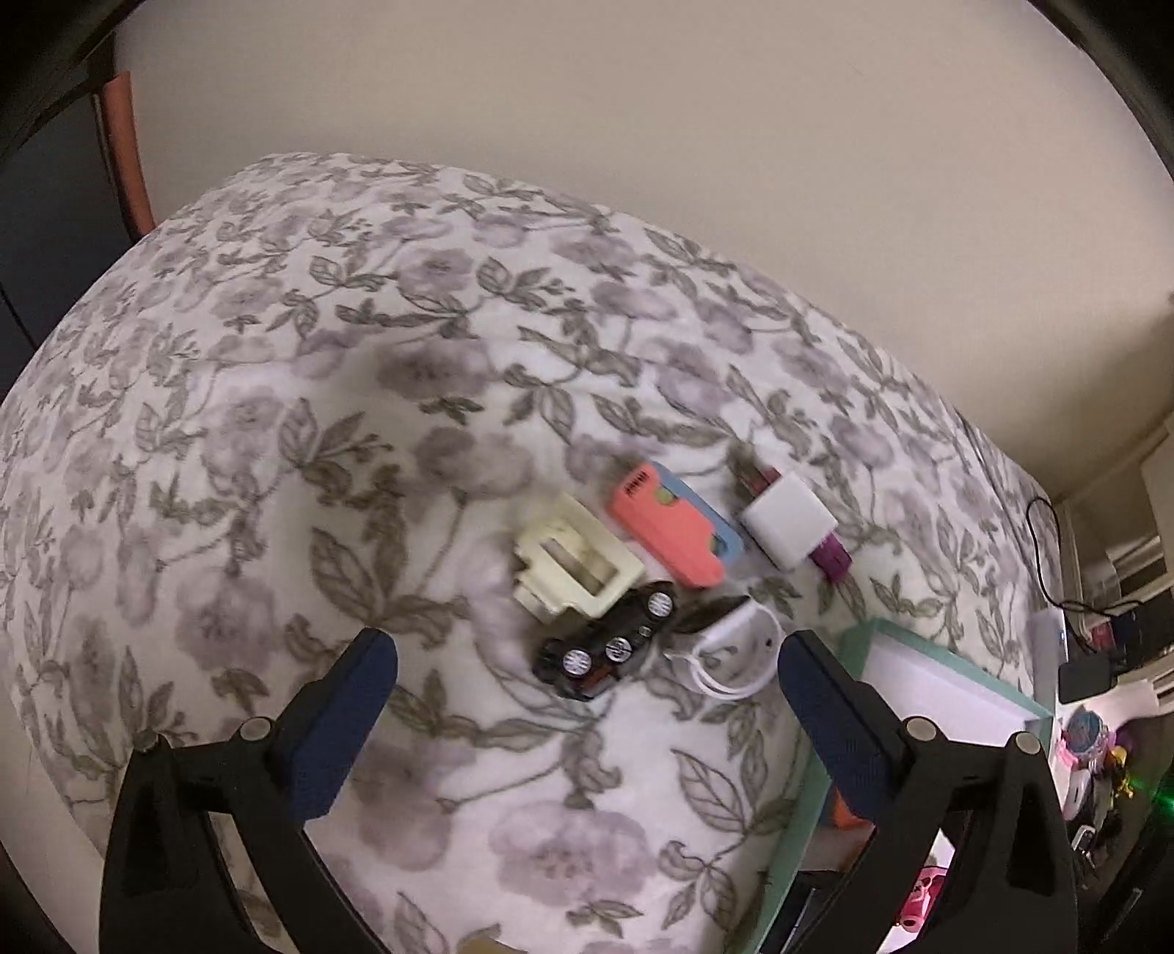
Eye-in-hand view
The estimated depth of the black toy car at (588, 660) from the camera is 0.175 m.
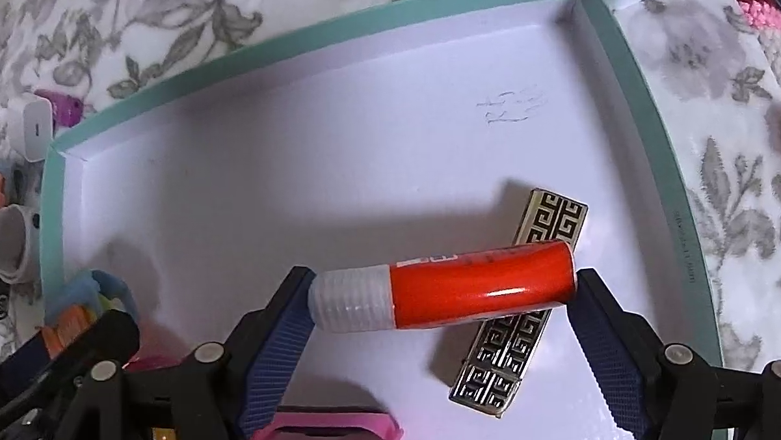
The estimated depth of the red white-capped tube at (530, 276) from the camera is 0.103 m.
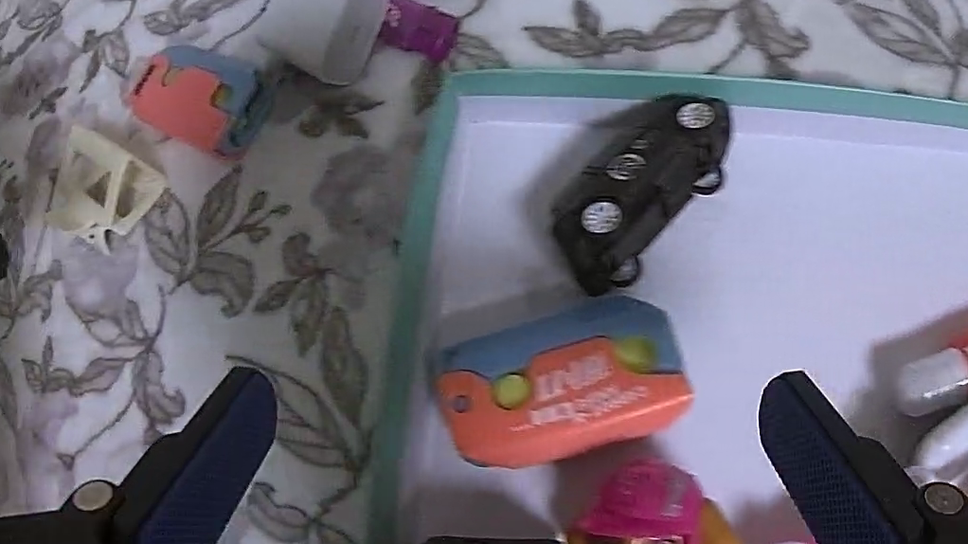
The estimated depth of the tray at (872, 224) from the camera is 0.181 m.
